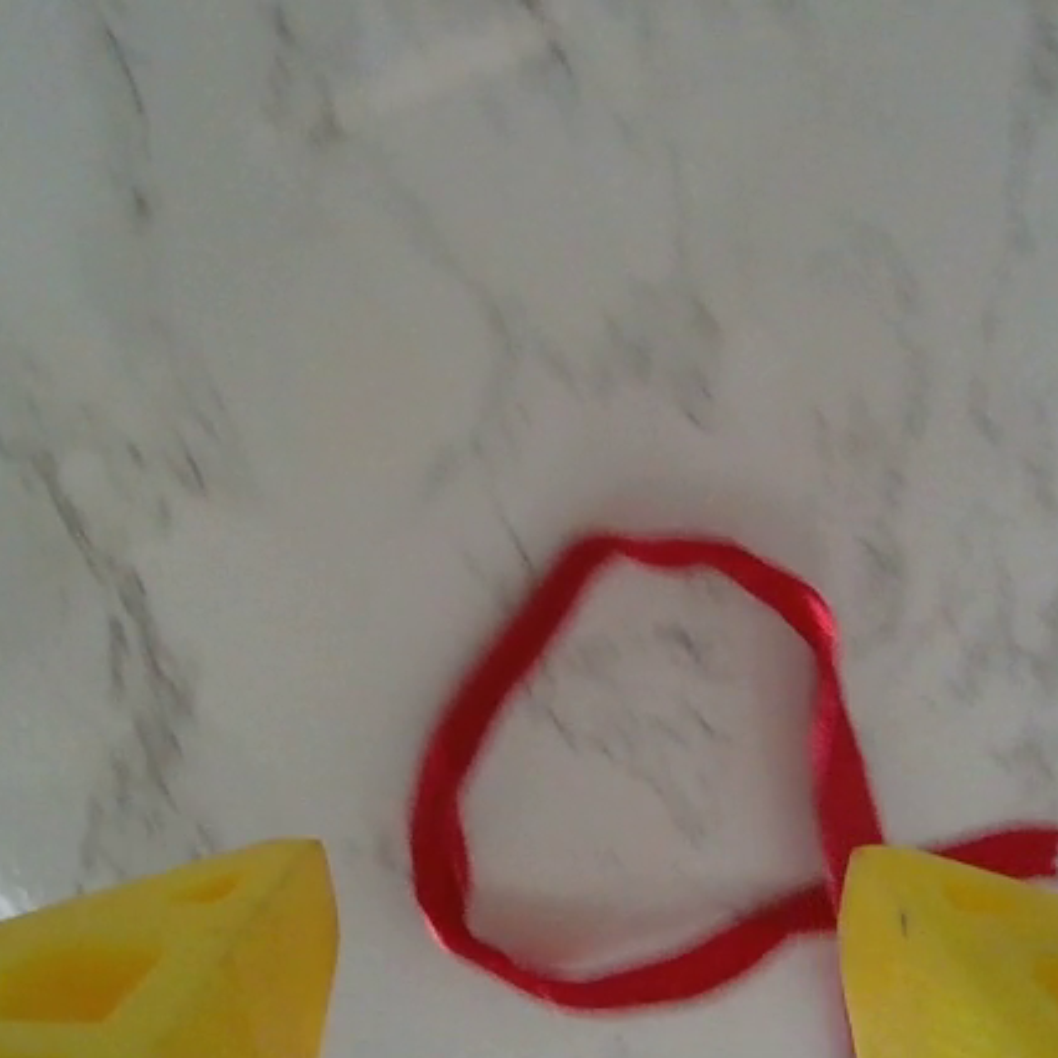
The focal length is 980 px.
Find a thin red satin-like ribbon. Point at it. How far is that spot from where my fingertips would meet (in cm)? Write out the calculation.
Where the fingertips would meet: pixel (590, 895), depth: about 9.5 cm
Thin red satin-like ribbon: pixel (1021, 850), depth: about 23.5 cm
Forward = object depth - fingertip depth = 23.5 - 9.5 = 14.0 cm
Right of the fingertips: about 10.6 cm
Down from the fingertips: about 3.3 cm
Distance = sqrt(forward^2 + right^2 + down^2) = sqrt(14.0^2 + 10.6^2 + 3.3^2) = 17.9 cm
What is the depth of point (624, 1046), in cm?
21.1
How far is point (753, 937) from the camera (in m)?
0.210
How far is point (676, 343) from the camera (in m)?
0.145
